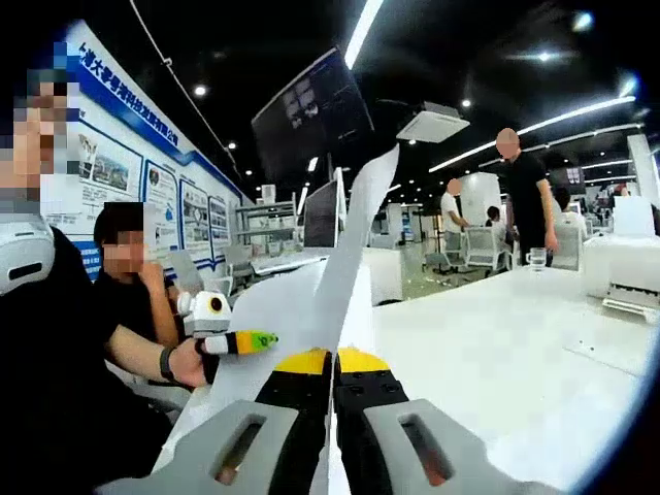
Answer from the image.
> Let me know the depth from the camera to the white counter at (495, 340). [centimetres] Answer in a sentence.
From the lens, the white counter at (495, 340) is about 27.6 cm away.
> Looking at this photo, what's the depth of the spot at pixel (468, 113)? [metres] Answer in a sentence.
The distance from the camera to the spot at pixel (468, 113) is 2.392 m.
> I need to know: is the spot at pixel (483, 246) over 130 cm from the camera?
Yep.
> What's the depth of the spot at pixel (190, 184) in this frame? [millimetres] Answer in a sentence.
The depth of the spot at pixel (190, 184) is 2403 mm.
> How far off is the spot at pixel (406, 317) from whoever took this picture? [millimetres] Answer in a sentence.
The spot at pixel (406, 317) appears at a camera distance of 471 mm.
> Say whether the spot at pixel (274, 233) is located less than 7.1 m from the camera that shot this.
Yep.
